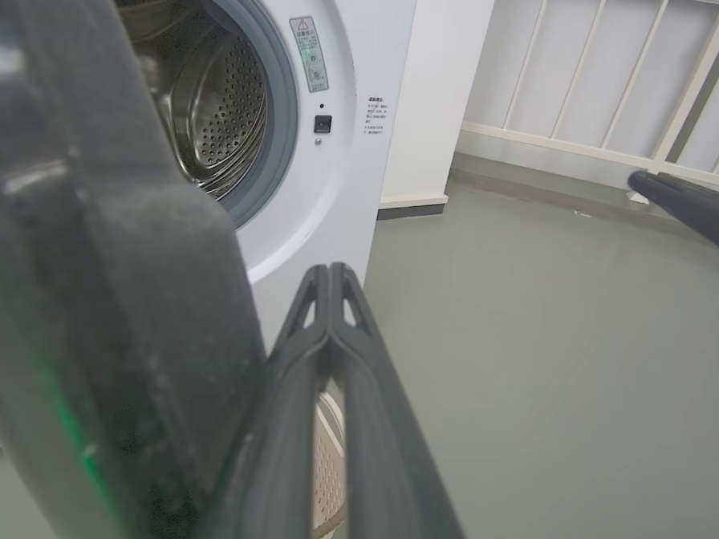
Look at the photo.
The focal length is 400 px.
Which is farther away in this picture, point (519,286) or point (277,37)? Reply in plain English.
Between point (519,286) and point (277,37), the one lying at greater depth is point (519,286).
How far is point (671,34) from where the picture was taken (centimetres)? Reply in plain English.
Point (671,34) is at a depth of 137.2 cm.
Is point (318,143) or point (582,326) the nearer one? Reply in plain English.
From the camera's viewpoint, the closer of point (318,143) and point (582,326) is point (318,143).
Check whether the distance from the camera to point (550,138) exceeds 300 cm. Write 1 for yes and 0 for no.
0
What depth does the camera see point (578,150) at (centimetres)? Reply in plain English.
From the lens, point (578,150) is about 175.5 cm away.
How far apart, point to point, are point (519,286) and point (578,150) (centimetres)? Reply in plain English.
The direct distance between point (519,286) and point (578,150) works out to 97.4 cm.
Say how far point (582,326) is from point (550,138). (in centimetres) Reply in plain English.
Point (582,326) and point (550,138) sit about 108.5 cm from each other.
